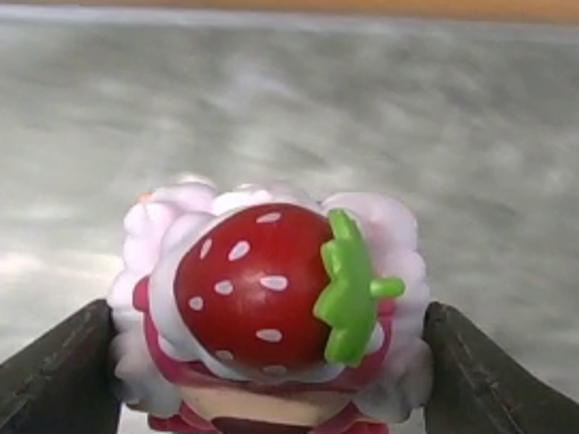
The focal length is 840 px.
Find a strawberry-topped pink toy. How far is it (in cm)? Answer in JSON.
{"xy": [268, 302], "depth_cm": 10.9}
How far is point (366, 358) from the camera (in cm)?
12.6
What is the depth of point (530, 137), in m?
0.264
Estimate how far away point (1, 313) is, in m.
0.261
